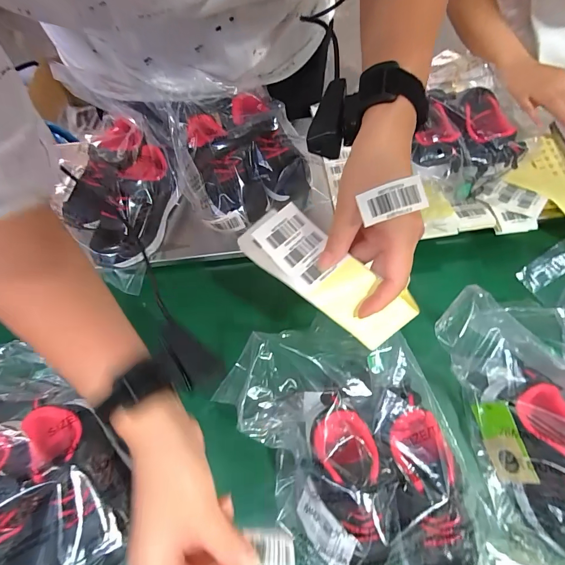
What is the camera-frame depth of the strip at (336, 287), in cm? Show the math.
Edge pixels: (258, 221), (399, 329)
True span parallel to the image plane: about 16.5 cm
Span in pixels = sqrt((399 - 258)^2 + (329 - 221)^2) = 178 px
Focal length: about 340 px
Distance from the camera = focal length * true span / span in pixels = 340 * 16.5 / 178 = 31.5 cm
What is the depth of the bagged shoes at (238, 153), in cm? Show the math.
Edge pixels: (218, 97), (242, 233)
True span parallel to the image plane: about 19.0 cm
Span in pixels = sqrt((242 - 218)^2 + (233 - 97)^2) = 138 px
Distance from the camera = focal length * true span / span in pixels = 340 * 19.0 / 138 = 46.8 cm
